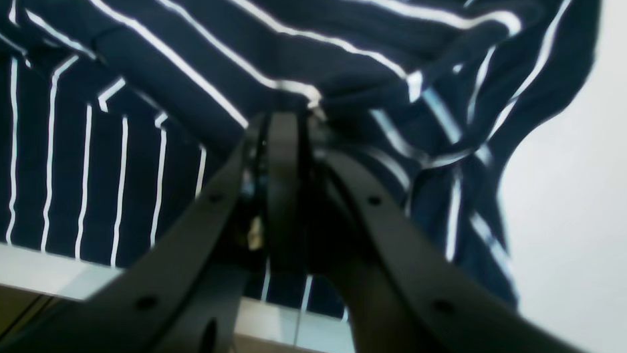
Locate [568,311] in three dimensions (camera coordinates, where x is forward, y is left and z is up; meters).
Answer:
(0.236, -0.158, -0.084)

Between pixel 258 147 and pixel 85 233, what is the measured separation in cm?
18.4

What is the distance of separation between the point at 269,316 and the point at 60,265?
0.518 ft

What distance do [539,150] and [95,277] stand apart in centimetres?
30.2

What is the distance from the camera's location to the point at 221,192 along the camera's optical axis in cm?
8.6

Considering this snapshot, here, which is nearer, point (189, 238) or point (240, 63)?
point (189, 238)

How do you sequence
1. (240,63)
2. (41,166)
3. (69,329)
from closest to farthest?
(69,329), (240,63), (41,166)

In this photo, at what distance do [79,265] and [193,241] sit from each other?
241 millimetres

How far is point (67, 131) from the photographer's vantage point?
0.215 meters

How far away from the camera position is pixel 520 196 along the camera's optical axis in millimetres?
224

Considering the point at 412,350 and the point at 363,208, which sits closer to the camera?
the point at 412,350

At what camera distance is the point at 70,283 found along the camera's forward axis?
0.850 ft

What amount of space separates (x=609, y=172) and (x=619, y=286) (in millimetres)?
72

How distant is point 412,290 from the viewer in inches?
2.40

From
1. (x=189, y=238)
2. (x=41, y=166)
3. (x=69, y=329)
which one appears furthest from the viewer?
(x=41, y=166)

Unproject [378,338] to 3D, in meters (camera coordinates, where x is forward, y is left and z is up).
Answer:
(0.073, -0.013, -0.032)

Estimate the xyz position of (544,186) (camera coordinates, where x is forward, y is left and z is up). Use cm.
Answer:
(22.2, -13.5, -0.6)

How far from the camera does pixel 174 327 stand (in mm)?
54

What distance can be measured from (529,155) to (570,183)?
1.15 inches

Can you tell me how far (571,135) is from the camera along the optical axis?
21.5cm

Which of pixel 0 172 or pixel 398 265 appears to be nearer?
pixel 398 265

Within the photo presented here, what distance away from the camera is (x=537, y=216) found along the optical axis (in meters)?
0.226

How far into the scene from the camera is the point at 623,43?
0.670ft
